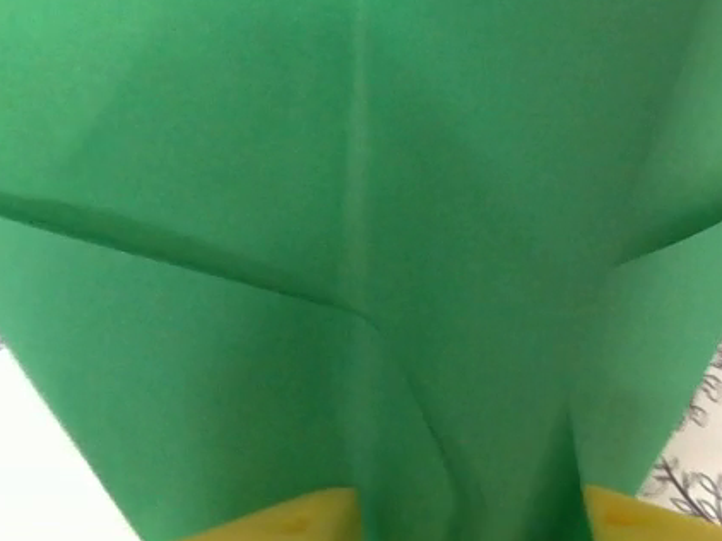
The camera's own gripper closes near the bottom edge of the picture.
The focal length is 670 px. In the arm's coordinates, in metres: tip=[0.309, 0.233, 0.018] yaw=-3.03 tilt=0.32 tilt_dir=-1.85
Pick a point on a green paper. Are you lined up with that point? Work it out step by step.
Green paper: at (238, 108)
Spot straight below the gripper: (456, 516)
Gap right in the picture ~ -0.026 m
Gap up in the picture ~ 0.055 m
Picture right, in the arm's axes = (cos(yaw), sin(yaw)) = (cos(-3.03), sin(-3.03)) = (-0.994, -0.111)
Picture up, in the arm's axes = (-sin(yaw), cos(yaw)) = (0.111, -0.994)
Move = gap right * picture right + gap up * picture up = -0.026 * (-0.994, -0.111) + 0.055 * (0.111, -0.994) = (0.032, -0.052) m
Target = tip + move = (0.309, 0.233) + (0.032, -0.052) = (0.341, 0.181) m
Distance to move = sqrt(0.032**2 + (-0.052)**2) = 0.061 m
Lined up (within 0.02 m)? 0.061 >= 0.02, so no
